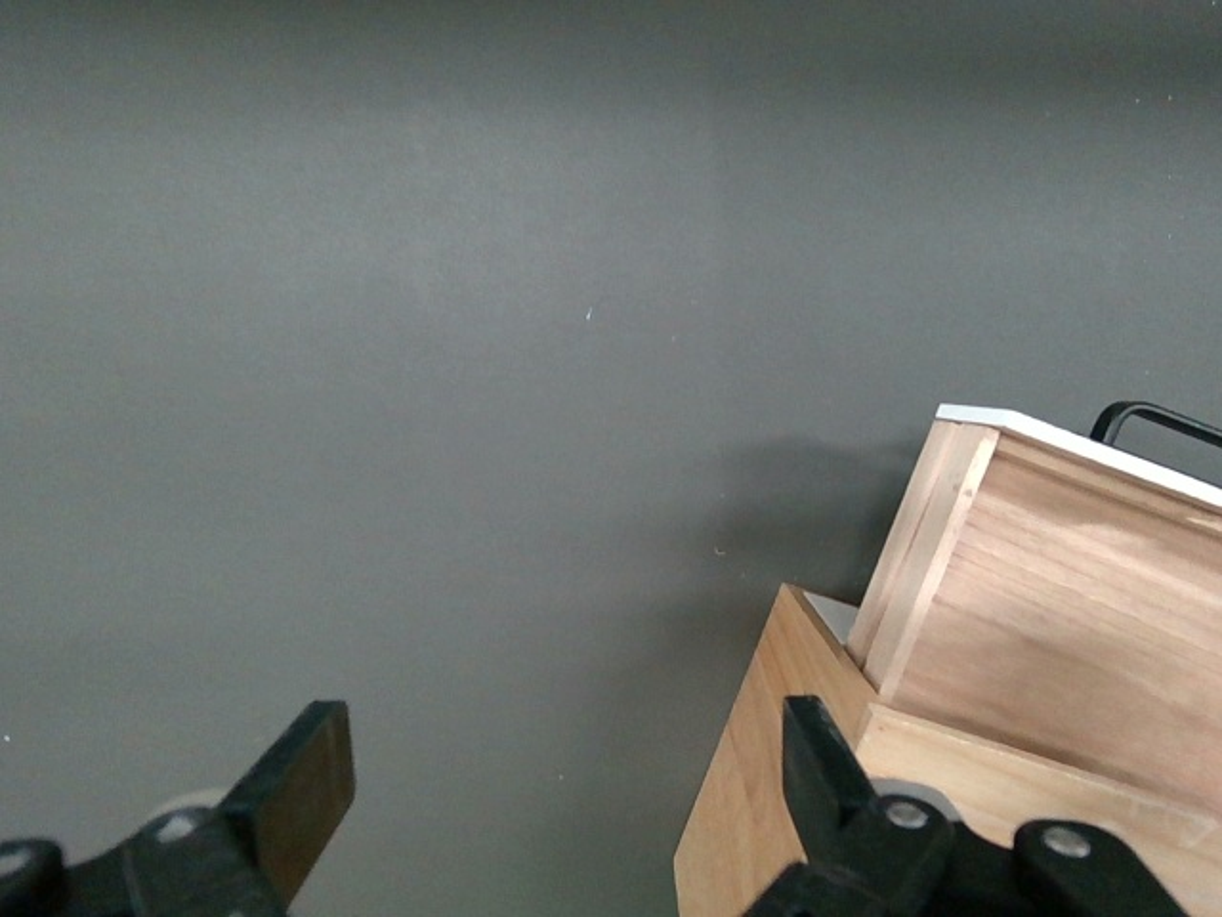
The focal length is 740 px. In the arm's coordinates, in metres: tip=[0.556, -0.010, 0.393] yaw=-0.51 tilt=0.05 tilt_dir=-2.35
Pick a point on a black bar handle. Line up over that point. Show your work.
Black bar handle: at (1104, 430)
Where the gripper would land: (610, 476)
Error right in the image ≈ 0.278 m
Error up in the image ≈ 0.042 m
Image right, in the arm's axes = (cos(yaw), sin(yaw)) = (cos(-0.51), sin(-0.51)) = (0.873, -0.488)
Image up, in the arm's axes = (-sin(yaw), cos(yaw)) = (0.488, 0.873)
Move = error right * image right + error up * image up = 0.278 * (0.873, -0.488) + 0.042 * (0.488, 0.873) = (0.263, -0.099) m
Goal = tip + move = (0.556, -0.010) + (0.263, -0.099) = (0.819, -0.109) m
Length of the move = sqrt(0.263^2 + (-0.099)^2) = 0.281 m
Lined up to begin with (within 0.02 m)? 0.281 >= 0.02, so no
